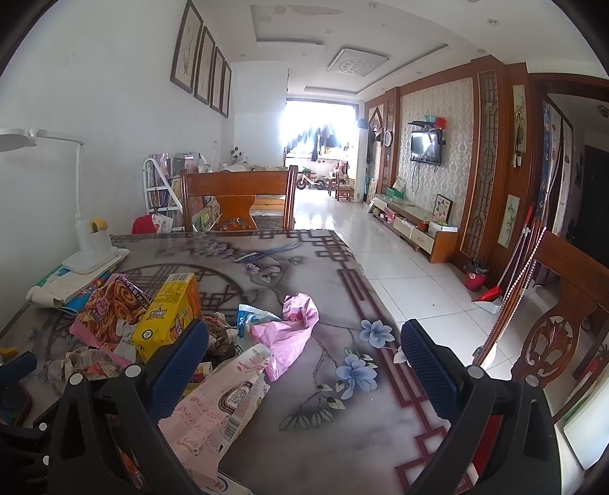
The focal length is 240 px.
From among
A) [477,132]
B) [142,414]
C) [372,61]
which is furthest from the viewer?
[372,61]

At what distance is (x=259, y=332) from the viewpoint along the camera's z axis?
281mm

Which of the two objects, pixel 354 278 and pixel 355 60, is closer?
pixel 354 278

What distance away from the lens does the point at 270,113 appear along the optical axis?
3.255m

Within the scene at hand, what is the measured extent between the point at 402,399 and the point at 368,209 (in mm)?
4161

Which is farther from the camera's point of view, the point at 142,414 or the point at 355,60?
the point at 355,60

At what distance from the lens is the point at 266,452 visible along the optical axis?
16.7 cm

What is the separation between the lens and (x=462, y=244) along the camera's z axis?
220.3cm

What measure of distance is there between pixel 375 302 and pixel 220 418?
1.130 ft

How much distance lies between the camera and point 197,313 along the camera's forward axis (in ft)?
0.945

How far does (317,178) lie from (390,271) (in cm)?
370.1

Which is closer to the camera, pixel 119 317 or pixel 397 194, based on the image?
pixel 119 317

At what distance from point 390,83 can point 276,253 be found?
4110mm

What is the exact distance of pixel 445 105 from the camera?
222.9cm

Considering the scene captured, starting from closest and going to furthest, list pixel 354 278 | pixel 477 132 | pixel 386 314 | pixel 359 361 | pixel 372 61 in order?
pixel 359 361, pixel 386 314, pixel 354 278, pixel 477 132, pixel 372 61

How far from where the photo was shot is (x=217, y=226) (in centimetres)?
80.1

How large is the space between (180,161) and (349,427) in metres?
1.587

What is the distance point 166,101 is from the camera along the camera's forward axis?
1090 mm

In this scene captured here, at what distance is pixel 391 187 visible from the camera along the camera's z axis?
3.839m

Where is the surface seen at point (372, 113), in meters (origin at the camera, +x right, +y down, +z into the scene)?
(1.462, -2.920, 4.434)

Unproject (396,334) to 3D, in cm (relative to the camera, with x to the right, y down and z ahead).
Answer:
(14.7, 13.7, 34.0)

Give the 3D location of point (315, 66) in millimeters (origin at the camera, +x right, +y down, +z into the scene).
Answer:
(172, -2794, 2881)

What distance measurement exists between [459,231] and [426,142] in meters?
1.372
